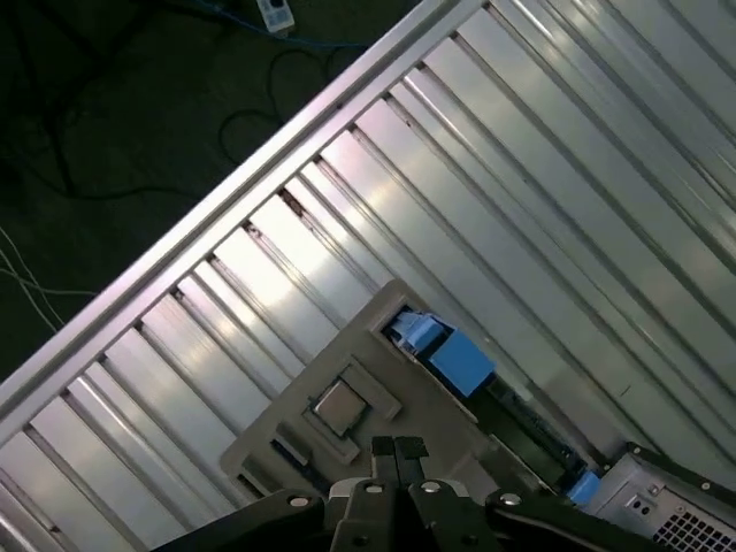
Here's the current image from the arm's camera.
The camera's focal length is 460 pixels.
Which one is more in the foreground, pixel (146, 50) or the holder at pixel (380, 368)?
holder at pixel (380, 368)
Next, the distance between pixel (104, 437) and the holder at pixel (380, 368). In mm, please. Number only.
231
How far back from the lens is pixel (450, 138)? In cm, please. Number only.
38.7
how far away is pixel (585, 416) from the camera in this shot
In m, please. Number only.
0.380
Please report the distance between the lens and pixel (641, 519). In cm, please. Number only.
32.8
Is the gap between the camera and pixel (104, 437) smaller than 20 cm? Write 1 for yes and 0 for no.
0
